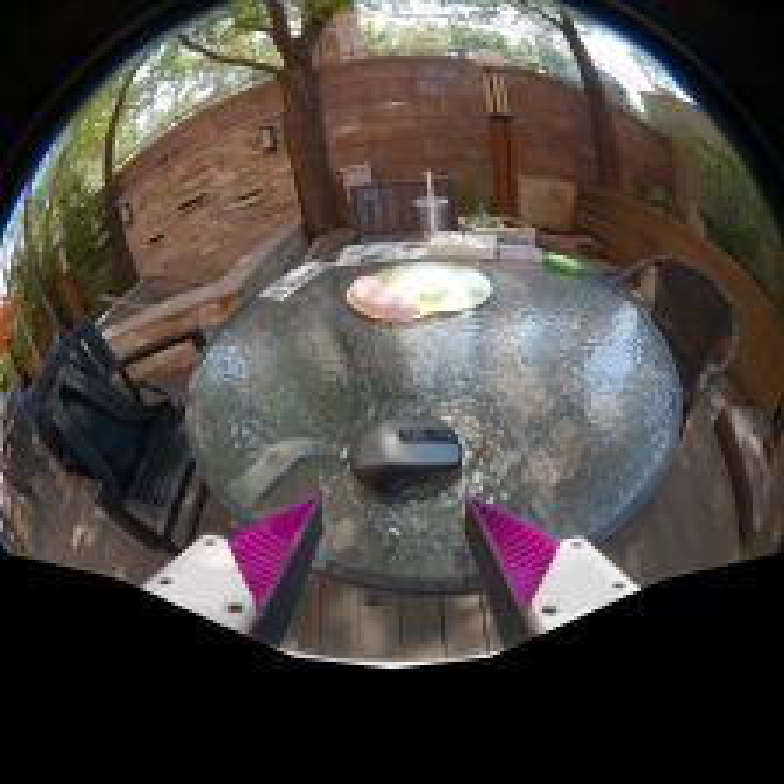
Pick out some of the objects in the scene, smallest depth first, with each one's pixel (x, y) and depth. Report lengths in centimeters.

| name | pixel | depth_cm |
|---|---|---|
| black computer mouse | [414, 453] | 23.6 |
| pink and green mouse pad | [407, 292] | 48.5 |
| green marker | [551, 260] | 54.4 |
| white paper sheet | [309, 271] | 63.9 |
| clear plastic cup | [432, 211] | 64.9 |
| white paper sheet | [393, 250] | 67.9 |

